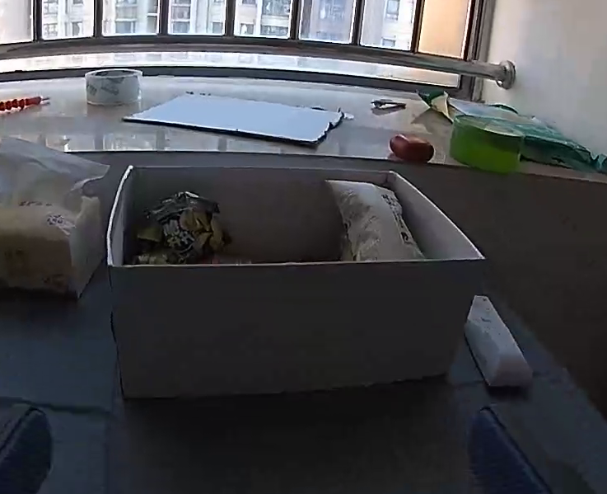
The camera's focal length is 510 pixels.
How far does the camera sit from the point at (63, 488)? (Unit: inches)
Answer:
Roughly 11.1in.
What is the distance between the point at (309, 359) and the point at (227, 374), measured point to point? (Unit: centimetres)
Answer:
Roughly 6.4cm.
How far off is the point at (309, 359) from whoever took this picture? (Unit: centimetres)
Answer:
Roughly 38.5cm.
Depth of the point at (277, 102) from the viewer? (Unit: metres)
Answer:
Roughly 0.845m.
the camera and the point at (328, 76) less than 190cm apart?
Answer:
Yes.
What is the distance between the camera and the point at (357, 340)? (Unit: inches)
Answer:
Roughly 15.2in.
